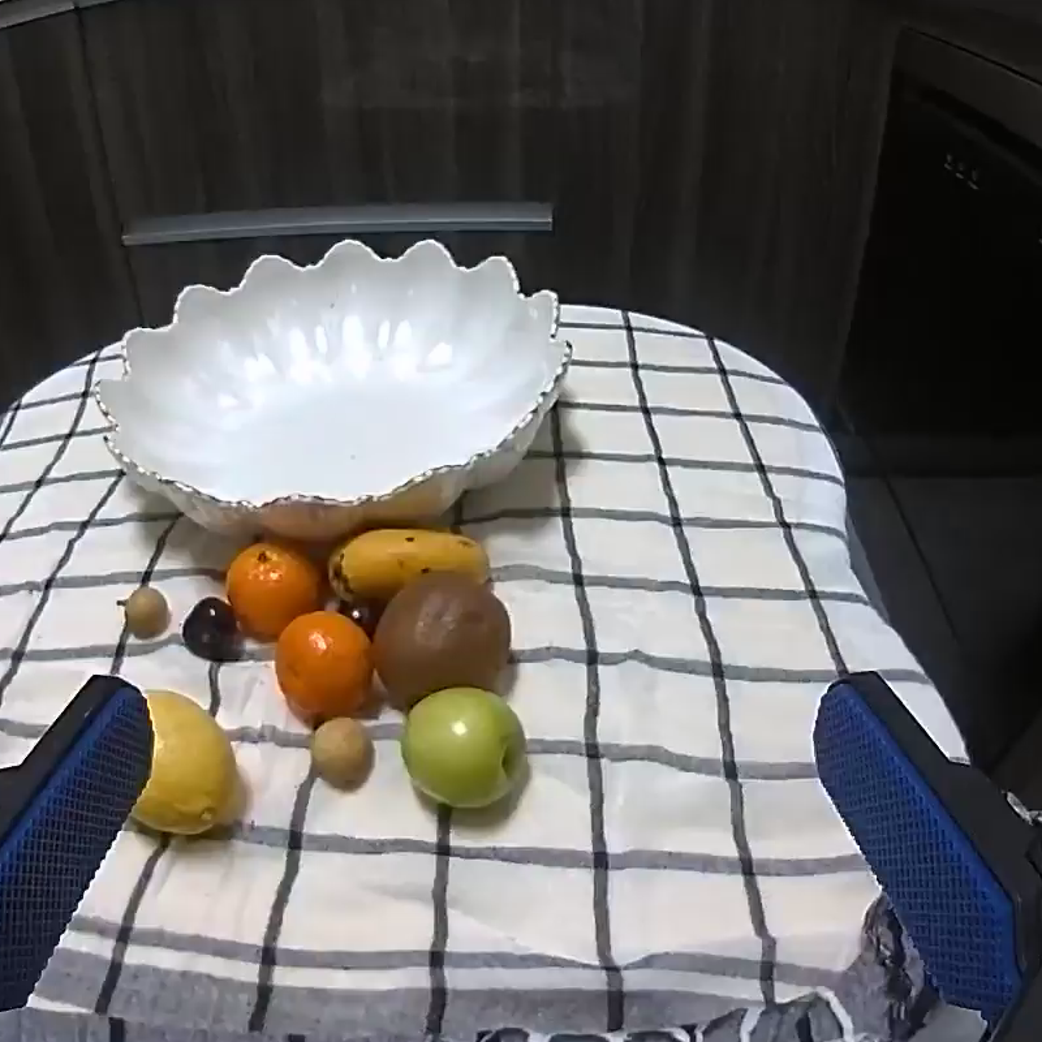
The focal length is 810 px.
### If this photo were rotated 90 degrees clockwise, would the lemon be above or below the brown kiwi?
above

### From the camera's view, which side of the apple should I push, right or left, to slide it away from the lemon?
left

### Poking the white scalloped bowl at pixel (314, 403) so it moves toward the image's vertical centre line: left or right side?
left

